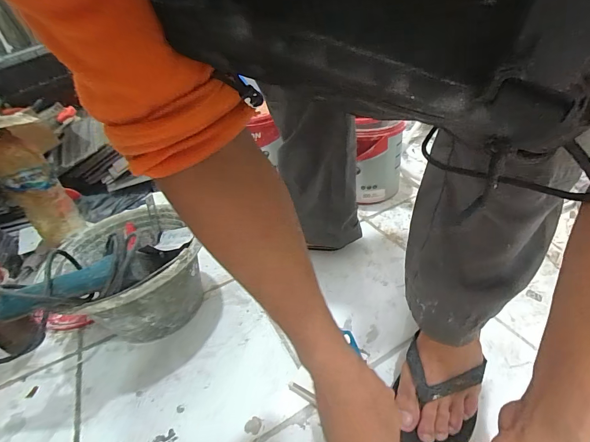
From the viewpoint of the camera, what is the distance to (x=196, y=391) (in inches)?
19.89

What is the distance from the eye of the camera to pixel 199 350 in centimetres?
55.9

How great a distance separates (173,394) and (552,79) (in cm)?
56.3

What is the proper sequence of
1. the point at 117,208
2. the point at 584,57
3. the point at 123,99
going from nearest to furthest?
the point at 584,57 < the point at 123,99 < the point at 117,208

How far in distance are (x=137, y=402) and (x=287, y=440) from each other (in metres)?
0.23

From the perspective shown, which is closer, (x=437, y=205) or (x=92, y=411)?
(x=437, y=205)

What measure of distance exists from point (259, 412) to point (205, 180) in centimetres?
34.8

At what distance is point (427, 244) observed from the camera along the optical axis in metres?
0.43

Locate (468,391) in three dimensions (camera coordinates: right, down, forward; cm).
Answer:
(21.7, 21.2, 39.8)

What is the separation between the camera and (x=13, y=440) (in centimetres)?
48.5

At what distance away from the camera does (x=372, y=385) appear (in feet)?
0.98

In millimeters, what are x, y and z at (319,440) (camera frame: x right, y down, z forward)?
(32, 276, 420)

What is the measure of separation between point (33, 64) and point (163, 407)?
97.6 cm

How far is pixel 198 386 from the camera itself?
51.1 cm

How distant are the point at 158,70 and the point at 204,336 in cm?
47.2

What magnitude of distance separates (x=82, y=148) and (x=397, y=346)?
93.6 cm

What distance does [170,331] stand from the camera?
1.933 ft

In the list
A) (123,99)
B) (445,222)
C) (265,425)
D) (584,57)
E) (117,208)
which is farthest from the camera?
(117,208)

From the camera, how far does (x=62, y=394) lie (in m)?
0.53

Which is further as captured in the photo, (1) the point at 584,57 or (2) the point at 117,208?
(2) the point at 117,208

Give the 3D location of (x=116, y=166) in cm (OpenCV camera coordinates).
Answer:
(-48.5, -14.9, 96.7)

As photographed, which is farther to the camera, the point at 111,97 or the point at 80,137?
the point at 80,137

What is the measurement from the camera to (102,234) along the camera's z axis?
24.64 inches
